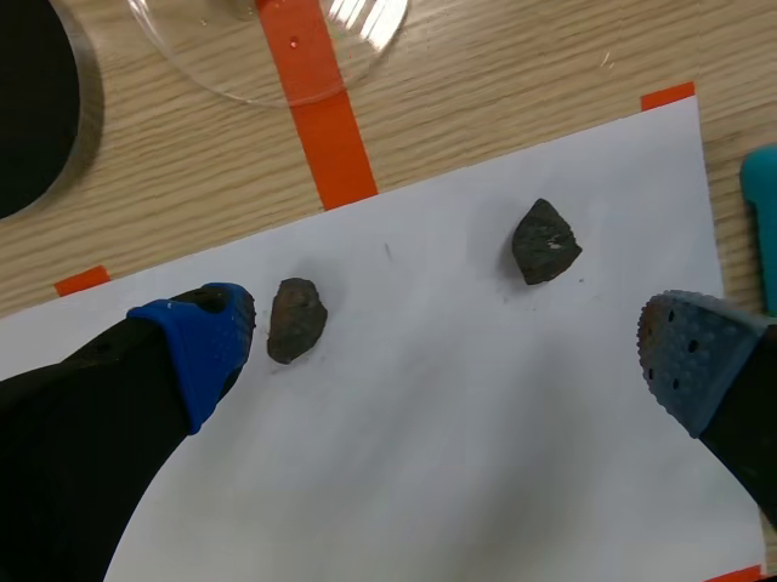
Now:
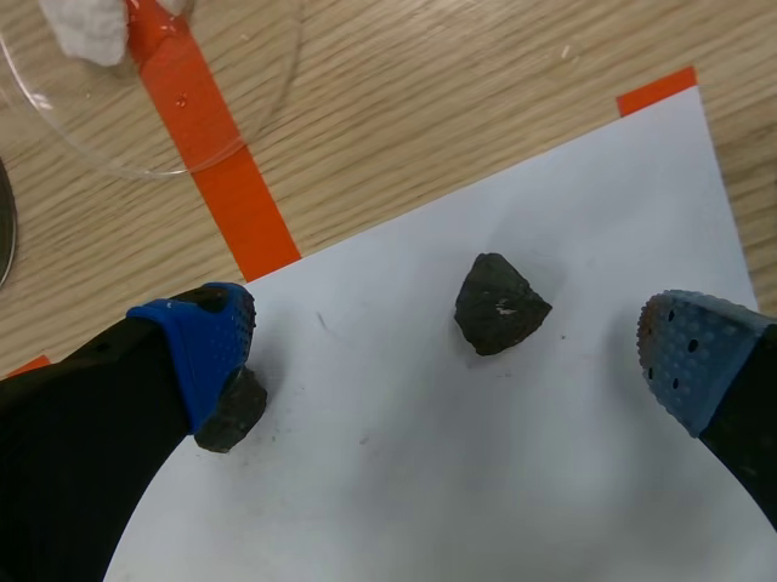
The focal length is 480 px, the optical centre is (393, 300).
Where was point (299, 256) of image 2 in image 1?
[376, 192]
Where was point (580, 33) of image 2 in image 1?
[621, 43]
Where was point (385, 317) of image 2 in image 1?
[442, 252]
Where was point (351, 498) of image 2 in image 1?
[386, 419]
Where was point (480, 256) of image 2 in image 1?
[539, 200]
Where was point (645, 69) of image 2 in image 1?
[662, 78]
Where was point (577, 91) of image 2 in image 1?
[614, 87]
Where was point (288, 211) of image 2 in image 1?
[373, 152]
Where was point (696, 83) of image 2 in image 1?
[694, 94]
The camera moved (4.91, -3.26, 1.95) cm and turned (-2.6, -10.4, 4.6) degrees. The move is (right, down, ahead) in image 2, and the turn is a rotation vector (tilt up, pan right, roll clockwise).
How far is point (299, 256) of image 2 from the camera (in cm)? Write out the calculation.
In image 1: (376, 192)
Lens distortion: small
Corrected for the turn = (376, 192) rotated by (2.6, 10.4, -4.6) degrees = (454, 166)
Shift in x = 454 - 299 = 155 px
Pixels from centre = 454 - 393 = 61 px
Depth = (focal length * move right - pixels from centre * move ahead) / shift = (480 * 4.91 - 61 * 1.95) / 155 = (2356.8 - 118.95) / 155 = 2237.85 / 155 = 14.4 cm
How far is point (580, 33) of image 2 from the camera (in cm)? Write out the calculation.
In image 1: (621, 43)
Lens distortion: small
Corrected for the turn = (621, 43) rotated by (2.6, 10.4, -4.6) degrees = (721, -41)
Shift in x = 721 - 580 = 141 px
Pixels from centre = 721 - 393 = 328 px
Depth = (focal length * move right - pixels from centre * move ahead) / shift = (480 * 4.91 - 328 * 1.95) / 141 = (2356.8 - 639.6) / 141 = 1717.2 / 141 = 12.2 cm
